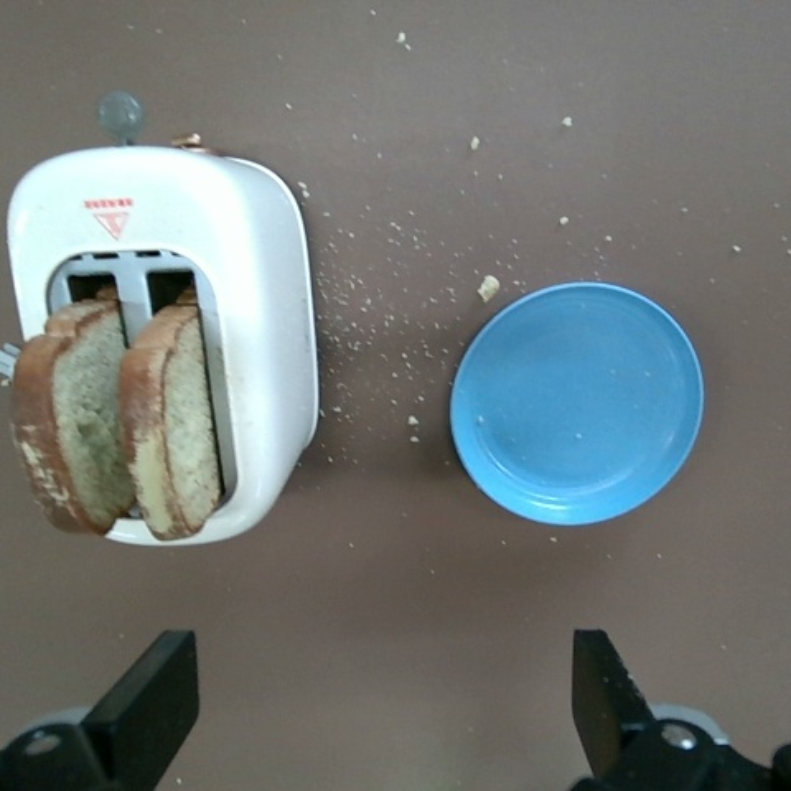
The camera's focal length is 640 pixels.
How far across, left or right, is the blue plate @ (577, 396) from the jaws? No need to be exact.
Right: 13 cm.
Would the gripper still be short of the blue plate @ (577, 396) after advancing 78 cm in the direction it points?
No.
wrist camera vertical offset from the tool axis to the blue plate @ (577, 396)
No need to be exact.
Up: 4 cm.
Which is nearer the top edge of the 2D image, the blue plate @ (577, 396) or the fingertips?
The blue plate @ (577, 396).
